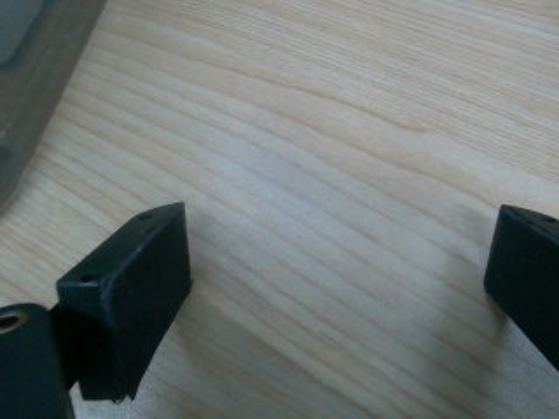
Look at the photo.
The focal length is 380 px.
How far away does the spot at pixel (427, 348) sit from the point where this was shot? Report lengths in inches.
The spot at pixel (427, 348) sits about 3.6 in away.
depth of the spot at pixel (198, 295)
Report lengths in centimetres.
It's about 10.1 cm away.
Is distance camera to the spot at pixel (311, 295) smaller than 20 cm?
Yes
